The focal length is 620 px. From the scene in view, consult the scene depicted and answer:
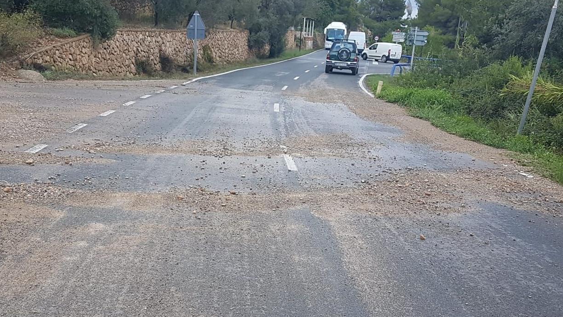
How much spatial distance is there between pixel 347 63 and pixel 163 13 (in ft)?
41.6

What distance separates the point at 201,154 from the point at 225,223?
3.83m

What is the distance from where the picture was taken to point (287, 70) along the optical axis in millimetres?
42826

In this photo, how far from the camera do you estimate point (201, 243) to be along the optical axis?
19.3 ft

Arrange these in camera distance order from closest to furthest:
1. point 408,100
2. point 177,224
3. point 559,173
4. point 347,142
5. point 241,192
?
1. point 177,224
2. point 241,192
3. point 559,173
4. point 347,142
5. point 408,100

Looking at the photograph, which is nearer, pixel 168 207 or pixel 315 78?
pixel 168 207

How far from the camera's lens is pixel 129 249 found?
5.55m

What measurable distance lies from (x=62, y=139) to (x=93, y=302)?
671 centimetres

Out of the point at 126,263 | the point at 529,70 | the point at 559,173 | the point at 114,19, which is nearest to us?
the point at 126,263

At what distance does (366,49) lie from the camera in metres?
76.9

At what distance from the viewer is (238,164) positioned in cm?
970

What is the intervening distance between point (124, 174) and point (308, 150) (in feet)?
13.2

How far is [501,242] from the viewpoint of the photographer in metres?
6.72

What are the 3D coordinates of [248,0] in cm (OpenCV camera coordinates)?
(-264, -1249, 5016)

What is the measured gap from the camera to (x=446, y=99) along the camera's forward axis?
21106 mm

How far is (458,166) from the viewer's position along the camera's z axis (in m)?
11.1

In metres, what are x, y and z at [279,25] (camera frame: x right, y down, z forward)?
(-0.23, -12.57, 59.90)

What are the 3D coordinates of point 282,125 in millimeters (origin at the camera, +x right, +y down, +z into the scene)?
(2, -744, 14484)

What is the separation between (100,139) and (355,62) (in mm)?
33124

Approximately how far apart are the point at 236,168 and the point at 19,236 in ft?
13.7

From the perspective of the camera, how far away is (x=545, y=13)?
21.6 meters

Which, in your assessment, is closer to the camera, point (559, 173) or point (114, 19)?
point (559, 173)
